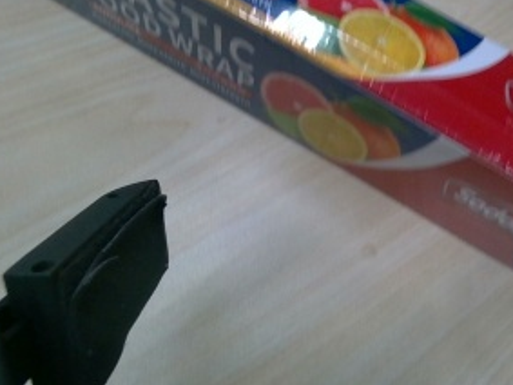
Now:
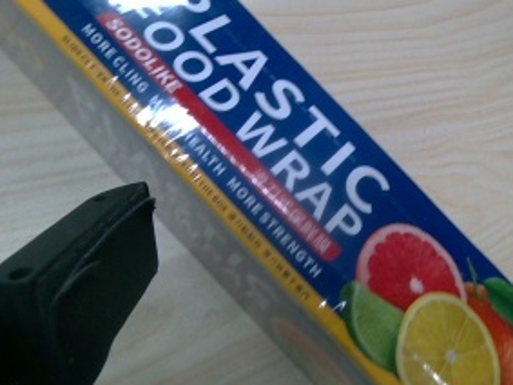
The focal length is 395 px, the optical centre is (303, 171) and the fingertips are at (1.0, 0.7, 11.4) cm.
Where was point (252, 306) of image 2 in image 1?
[249, 96]
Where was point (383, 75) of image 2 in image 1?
out of view
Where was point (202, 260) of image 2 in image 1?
[196, 78]
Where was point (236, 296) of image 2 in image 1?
[237, 99]
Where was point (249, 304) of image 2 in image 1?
[247, 97]
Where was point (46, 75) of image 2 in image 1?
out of view
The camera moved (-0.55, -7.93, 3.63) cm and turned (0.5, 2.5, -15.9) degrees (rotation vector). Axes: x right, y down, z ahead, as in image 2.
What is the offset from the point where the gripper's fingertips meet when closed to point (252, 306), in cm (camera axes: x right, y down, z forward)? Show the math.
In image 1: (249, 96)
Lens distortion: small
Corrected for the turn = (249, 96) rotated by (-0.5, -2.5, 15.9) degrees = (254, 85)
Shift in y = 85 - 306 = -221 px
Pixels from centre = 85 - 171 = -86 px
Depth = (focal length · move down - pixels from centre · move ahead) / shift = (395 · (-7.93) - (-86) · 3.63) / (-221) = (-3132.35 - (-312.18)) / (-221) = -2820.17 / (-221) = 12.8 cm
Right of the camera = (x - centre x) · depth / focal length = (252 - 303) · 12.8 / 395 = -1.7 cm
Down from the camera = (y - centre y) · depth / focal length = (306 - 171) · 12.8 / 395 = 4.4 cm
From the fingertips = (right, down, depth) - fingertips = (-1.7, 4.4, 12.8) - (1.0, 0.7, 11.4) = (-2.7, 3.7, 1.4) cm
Between the fingers? no
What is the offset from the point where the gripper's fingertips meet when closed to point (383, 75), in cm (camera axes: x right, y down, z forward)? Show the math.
In image 1: out of view, so can't triangulate
Estimated depth ≈ 19.8 cm
Right of the camera = (x - centre x) · depth / focal length = (383 - 303) · 19.8 / 395 = 4.0 cm
Down from the camera = (y - centre y) · depth / focal length = (75 - 171) · 19.8 / 395 = -4.8 cm
From the fingertips = (right, down, depth) - fingertips = (4.0, -4.8, 19.8) - (1.0, 0.7, 11.4) = (3.0, -5.5, 8.4) cm
Between the fingers? no
